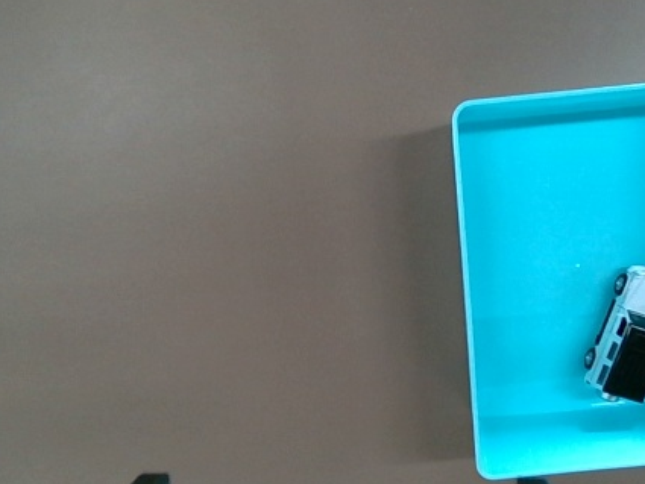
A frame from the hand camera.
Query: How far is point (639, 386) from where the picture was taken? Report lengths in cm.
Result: The camera is 50.7 centimetres from point (639, 386).
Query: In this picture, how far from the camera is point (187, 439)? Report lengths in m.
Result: Roughly 0.622 metres.
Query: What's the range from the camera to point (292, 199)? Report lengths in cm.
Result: Point (292, 199) sits about 57.3 centimetres away.
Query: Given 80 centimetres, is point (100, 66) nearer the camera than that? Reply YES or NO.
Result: YES
